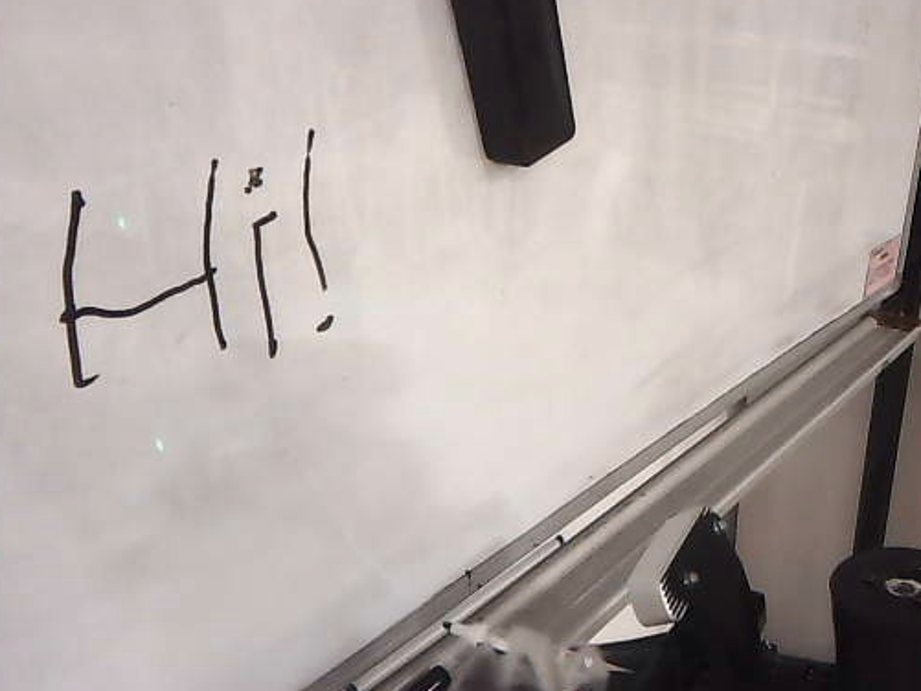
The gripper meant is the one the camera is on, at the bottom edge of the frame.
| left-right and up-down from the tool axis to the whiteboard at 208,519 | left: 15.9 centimeters, down: 17.2 centimeters |
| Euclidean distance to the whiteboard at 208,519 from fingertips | 32.5 centimeters |
